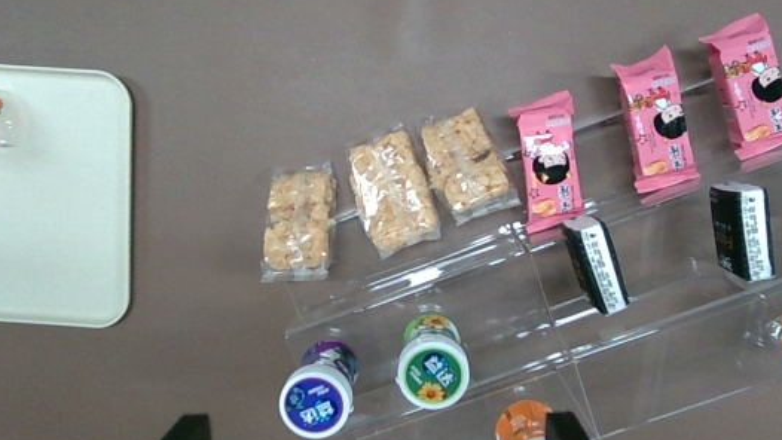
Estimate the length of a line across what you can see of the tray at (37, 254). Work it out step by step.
Actual size ≈ 26.8 cm
Edge pixels: (32, 322), (35, 67)
Size in the image = √((35 − 32)² + (322 − 67)²) = 255 px
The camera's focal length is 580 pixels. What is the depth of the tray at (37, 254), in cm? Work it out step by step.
Depth = focal length × actual size / size in the image = 580 × 26.8 / 255 = 61.0 cm
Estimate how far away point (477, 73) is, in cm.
57.8
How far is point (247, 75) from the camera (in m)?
0.58
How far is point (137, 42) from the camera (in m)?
0.58
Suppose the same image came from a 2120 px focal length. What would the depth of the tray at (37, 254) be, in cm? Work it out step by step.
Depth = focal length × actual size / size in the image = 2120 × 26.8 / 255 = 222.8 cm
